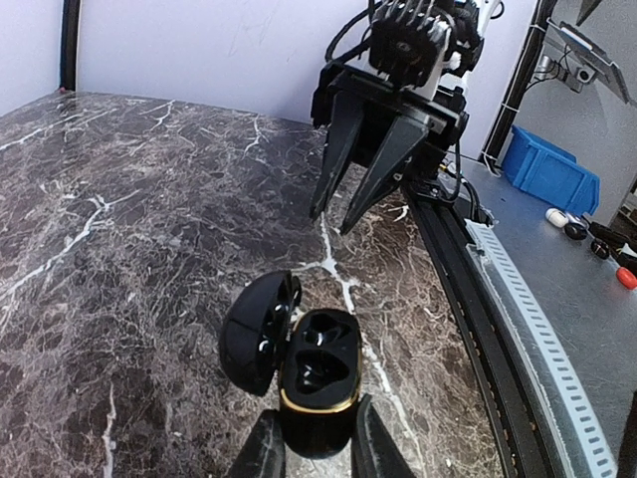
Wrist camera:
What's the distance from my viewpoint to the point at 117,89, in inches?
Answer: 25.3 inches from the camera.
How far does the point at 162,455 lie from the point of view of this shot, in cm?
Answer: 13.7 centimeters, roughly.
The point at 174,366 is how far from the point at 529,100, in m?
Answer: About 1.054 meters apart.
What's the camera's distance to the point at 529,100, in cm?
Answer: 79.1 centimeters or so.
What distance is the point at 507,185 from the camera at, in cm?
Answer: Looks like 63.7 centimeters.
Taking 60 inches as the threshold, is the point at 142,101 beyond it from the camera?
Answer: no
